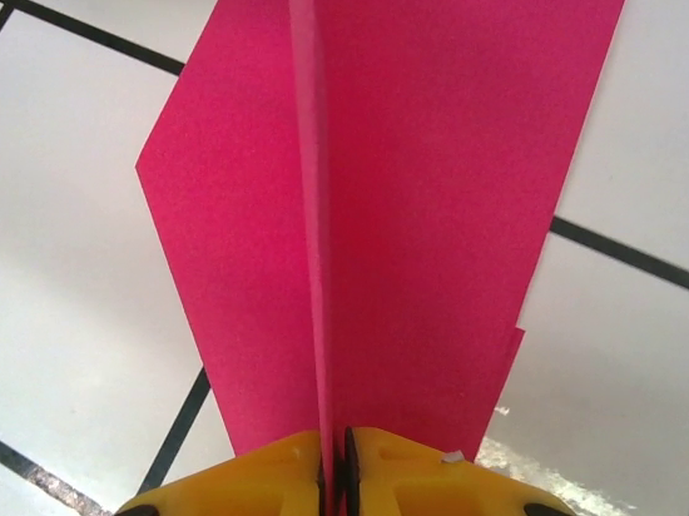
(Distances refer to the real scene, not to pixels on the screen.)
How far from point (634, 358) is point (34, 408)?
0.432 ft

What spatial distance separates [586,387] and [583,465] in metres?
0.015

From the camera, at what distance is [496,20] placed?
0.118 m

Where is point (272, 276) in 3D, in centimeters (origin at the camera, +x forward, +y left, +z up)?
(11.1, 1.6, -0.4)

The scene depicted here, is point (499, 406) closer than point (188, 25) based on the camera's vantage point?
Yes

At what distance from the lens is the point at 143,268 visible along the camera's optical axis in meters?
0.115

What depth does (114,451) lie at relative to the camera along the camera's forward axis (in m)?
0.106

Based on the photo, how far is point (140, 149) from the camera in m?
0.121

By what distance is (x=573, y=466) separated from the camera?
0.098 meters

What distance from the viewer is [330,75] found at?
0.385 ft

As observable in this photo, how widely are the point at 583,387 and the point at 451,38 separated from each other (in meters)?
0.083

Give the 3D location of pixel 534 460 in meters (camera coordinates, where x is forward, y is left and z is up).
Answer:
(0.099, -0.038, -0.041)

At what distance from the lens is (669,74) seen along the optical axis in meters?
0.114

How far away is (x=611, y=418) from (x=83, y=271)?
0.121 metres

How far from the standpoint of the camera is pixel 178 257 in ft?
0.375

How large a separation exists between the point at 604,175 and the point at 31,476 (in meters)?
0.144

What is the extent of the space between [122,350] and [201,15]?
0.087 meters

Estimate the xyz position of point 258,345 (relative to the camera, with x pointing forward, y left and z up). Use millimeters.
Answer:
(108, 19, -19)

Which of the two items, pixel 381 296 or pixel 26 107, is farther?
pixel 26 107

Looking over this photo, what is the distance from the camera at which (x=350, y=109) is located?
0.115 m
